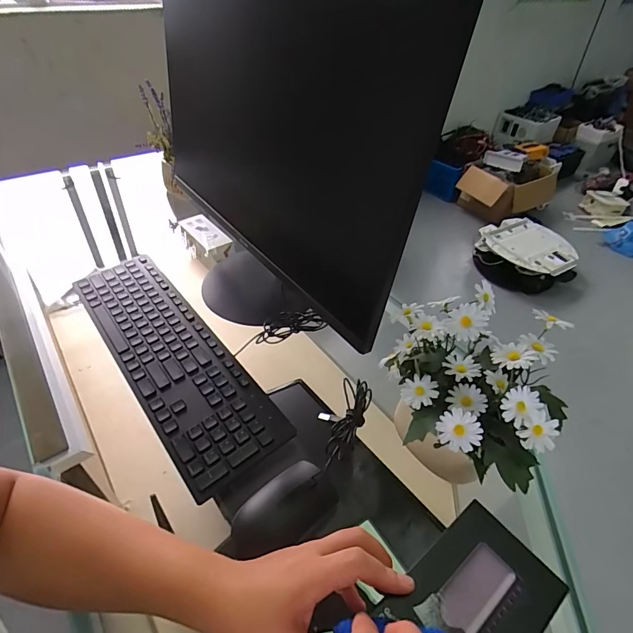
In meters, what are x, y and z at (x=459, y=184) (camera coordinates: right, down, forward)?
(0.954, -0.880, 2.584)

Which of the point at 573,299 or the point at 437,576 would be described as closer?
the point at 437,576

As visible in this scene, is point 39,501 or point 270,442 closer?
point 39,501

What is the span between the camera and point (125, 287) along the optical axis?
23.94 inches

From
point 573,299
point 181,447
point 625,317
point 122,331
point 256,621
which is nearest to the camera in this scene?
point 256,621

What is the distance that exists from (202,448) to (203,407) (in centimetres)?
5.5

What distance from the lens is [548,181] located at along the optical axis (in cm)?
245.0

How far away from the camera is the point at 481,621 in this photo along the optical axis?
0.893 ft

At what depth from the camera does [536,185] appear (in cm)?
243.0

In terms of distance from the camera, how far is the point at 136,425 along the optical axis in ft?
2.605

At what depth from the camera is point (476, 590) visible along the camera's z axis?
286mm

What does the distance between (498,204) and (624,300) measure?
0.927 metres

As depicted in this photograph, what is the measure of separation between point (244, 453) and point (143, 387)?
0.164 metres

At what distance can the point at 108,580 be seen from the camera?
303 mm

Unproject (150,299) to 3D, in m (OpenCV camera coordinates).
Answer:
(-0.252, -0.026, 0.588)

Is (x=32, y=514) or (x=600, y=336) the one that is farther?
(x=600, y=336)

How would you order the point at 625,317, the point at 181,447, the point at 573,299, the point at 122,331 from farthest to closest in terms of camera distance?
the point at 625,317 → the point at 573,299 → the point at 122,331 → the point at 181,447

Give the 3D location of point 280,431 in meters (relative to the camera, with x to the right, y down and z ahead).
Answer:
(-0.041, 0.131, 0.443)

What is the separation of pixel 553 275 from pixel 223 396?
2139 mm

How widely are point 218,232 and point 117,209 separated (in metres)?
1.541

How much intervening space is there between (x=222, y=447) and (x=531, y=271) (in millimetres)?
2114

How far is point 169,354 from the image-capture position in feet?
1.697

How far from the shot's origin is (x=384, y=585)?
27.5cm
